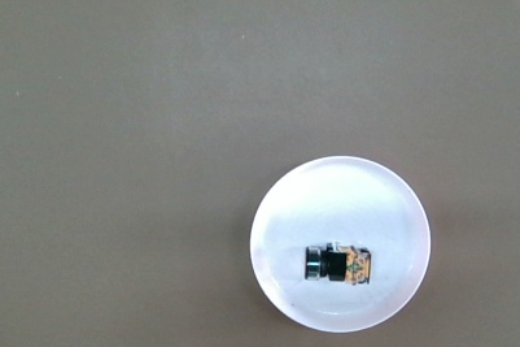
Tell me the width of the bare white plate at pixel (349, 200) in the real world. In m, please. Approximately 0.186 meters
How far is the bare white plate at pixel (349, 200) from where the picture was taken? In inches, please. Approximately 20.5 inches
